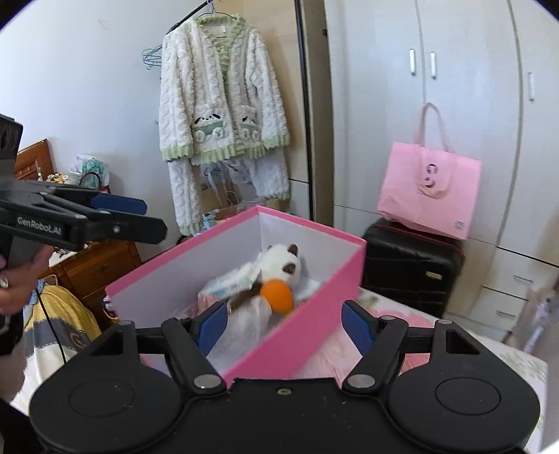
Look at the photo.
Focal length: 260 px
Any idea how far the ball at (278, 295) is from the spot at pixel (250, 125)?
The straight-line distance between the ball at (278, 295) and the spot at pixel (250, 125) is 35.5 inches.
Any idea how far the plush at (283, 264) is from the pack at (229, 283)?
The straight-line distance between the plush at (283, 264) and the pack at (229, 283) is 3.2 inches.
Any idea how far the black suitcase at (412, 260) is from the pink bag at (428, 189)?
The straight-line distance between the black suitcase at (412, 260) and the pink bag at (428, 189) is 9.0 inches.
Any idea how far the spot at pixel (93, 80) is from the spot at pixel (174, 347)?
The straight-line distance between the spot at pixel (93, 80) and the spot at pixel (174, 347) is 62.2 inches.
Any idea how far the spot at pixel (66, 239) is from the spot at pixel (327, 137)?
The straight-line distance between the spot at pixel (66, 239) and the spot at pixel (327, 137) is 48.1 inches.
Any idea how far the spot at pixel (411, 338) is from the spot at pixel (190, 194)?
The straight-line distance between the spot at pixel (411, 338) and the spot at pixel (190, 194) is 41.2 inches.
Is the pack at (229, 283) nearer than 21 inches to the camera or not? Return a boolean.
True
